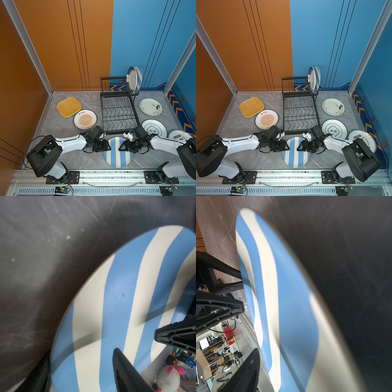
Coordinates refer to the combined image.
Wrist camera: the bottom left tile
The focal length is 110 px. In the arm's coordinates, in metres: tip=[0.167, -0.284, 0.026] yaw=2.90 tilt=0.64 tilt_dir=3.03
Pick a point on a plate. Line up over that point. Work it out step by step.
Plate: pixel (117, 298)
Where the gripper would land: (81, 354)
Error right in the image ≈ 0.035 m
Error up in the image ≈ 0.043 m
Image right, in the arm's axes = (cos(yaw), sin(yaw)) = (cos(2.90), sin(2.90)) = (-0.971, 0.239)
Image up, in the arm's axes = (-sin(yaw), cos(yaw)) = (-0.239, -0.971)
Move = error right × image right + error up × image up = 0.035 × (-0.971, 0.239) + 0.043 × (-0.239, -0.971) = (-0.044, -0.033) m
Goal = tip + move = (0.167, -0.284) + (-0.044, -0.033) = (0.123, -0.317) m
Distance to move = √((-0.044)² + (-0.033)²) = 0.055 m
Lined up already (within 0.02 m)? 0.055 ≥ 0.02, so no
